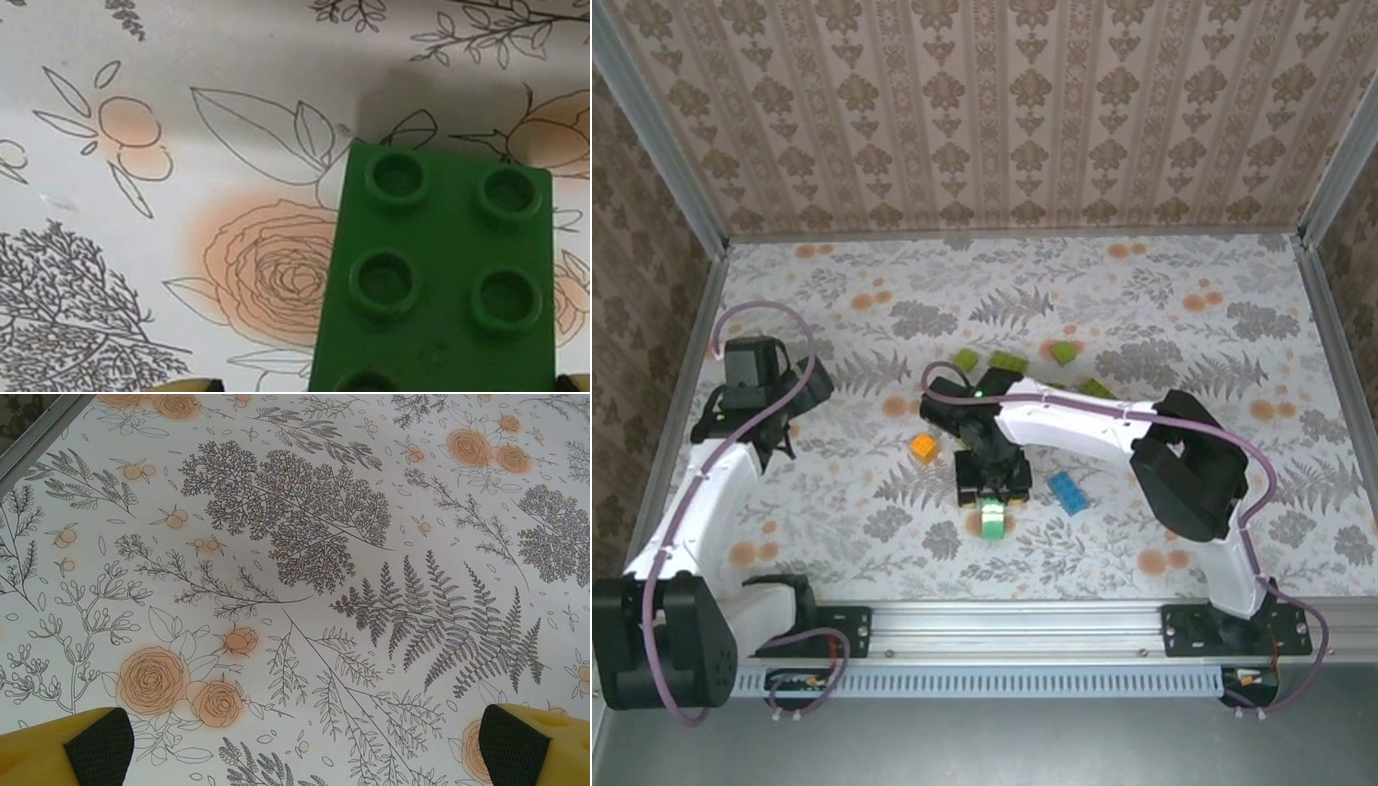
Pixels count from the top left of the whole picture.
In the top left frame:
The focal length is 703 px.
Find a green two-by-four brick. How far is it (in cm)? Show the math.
Position in the image: (433, 376)
Edge pixels: (314, 355), (555, 355)
Size in pixels = 555 - 314 = 241 px
Real size ≈ 3.2 cm
Distance from the camera = focal length × real size / size in pixels = 703 × 3.2 / 241 = 9.3 cm
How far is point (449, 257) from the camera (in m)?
0.099
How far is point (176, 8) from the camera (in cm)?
10.5
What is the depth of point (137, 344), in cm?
15.0
